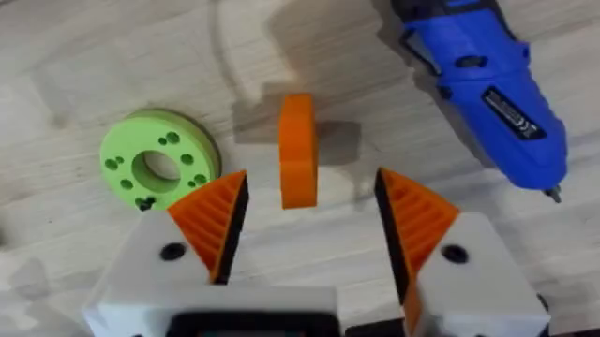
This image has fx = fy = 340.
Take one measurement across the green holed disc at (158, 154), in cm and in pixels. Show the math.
True size: about 8.9 cm
Edges: (109, 184), (202, 129)
Size in pixels = sqrt((202 - 109)^2 + (184 - 129)^2) = 108 px
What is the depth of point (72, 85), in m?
0.259
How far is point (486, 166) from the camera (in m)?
0.274
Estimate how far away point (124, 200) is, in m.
0.281
